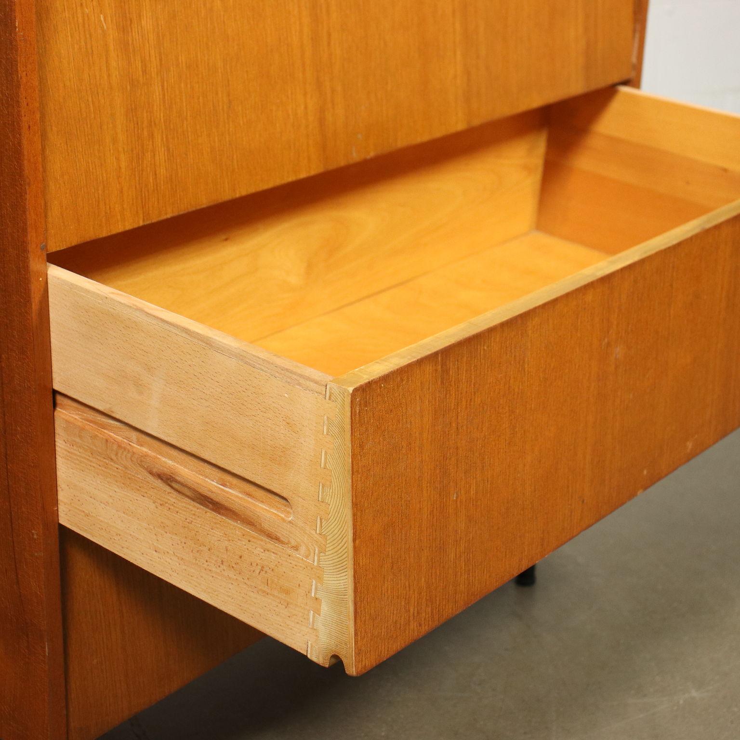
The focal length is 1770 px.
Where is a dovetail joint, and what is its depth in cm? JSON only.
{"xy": [319, 519], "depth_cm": 124.4}
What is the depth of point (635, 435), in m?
1.502
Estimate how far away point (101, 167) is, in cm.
141.0
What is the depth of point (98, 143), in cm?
140.2
